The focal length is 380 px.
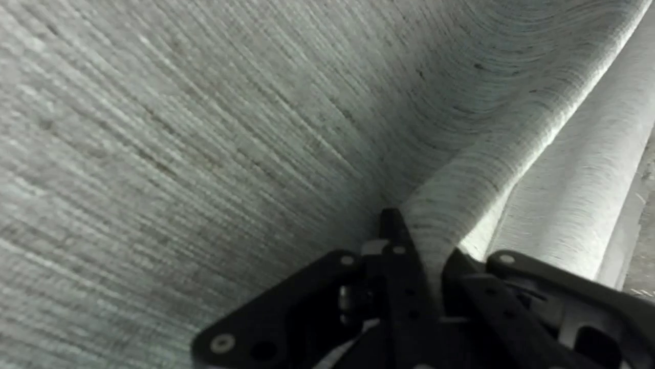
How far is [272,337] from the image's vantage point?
0.089 metres

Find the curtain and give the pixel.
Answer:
(204, 128)

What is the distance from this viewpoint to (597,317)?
0.321ft
